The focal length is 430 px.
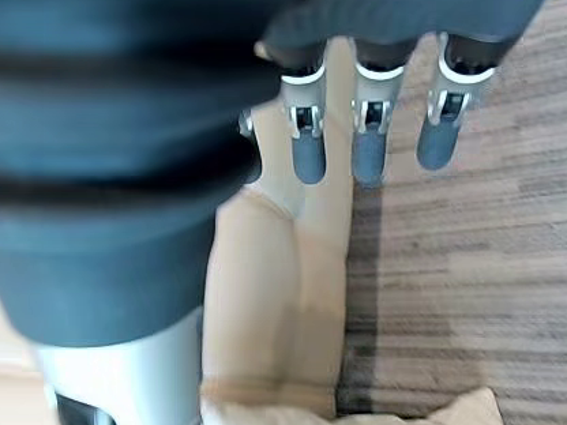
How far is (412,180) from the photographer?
734 mm

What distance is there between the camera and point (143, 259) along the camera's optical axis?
6.7 cm

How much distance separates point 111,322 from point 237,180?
0.032 meters

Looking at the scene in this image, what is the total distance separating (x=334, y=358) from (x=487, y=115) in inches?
18.20

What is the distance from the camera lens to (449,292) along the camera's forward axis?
63.8 centimetres

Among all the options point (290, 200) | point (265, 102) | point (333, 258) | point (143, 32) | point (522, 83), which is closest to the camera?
point (143, 32)

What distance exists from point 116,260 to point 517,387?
63.5 centimetres

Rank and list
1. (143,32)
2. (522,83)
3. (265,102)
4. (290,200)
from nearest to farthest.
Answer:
(143,32) < (265,102) < (290,200) < (522,83)

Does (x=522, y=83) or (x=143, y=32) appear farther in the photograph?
(x=522, y=83)

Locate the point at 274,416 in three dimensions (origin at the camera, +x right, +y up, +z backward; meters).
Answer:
(-0.007, -0.171, -0.344)

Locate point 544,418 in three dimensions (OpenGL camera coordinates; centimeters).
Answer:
(33.6, -26.5, -52.6)

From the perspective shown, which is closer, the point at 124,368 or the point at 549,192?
the point at 124,368

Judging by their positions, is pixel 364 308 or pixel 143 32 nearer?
pixel 143 32

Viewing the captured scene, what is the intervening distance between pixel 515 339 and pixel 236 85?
637 millimetres

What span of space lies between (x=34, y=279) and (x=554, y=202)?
699 mm

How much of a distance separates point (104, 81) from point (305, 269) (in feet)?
1.598

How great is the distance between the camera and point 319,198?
59.8 centimetres

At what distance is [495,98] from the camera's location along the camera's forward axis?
2.366ft

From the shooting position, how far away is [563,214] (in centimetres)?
60.7

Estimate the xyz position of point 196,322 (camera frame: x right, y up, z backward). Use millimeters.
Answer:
(-18, -22, -86)

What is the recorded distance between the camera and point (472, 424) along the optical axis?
50.4 centimetres

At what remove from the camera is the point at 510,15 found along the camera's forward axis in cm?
7.8

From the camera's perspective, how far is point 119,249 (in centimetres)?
6.4
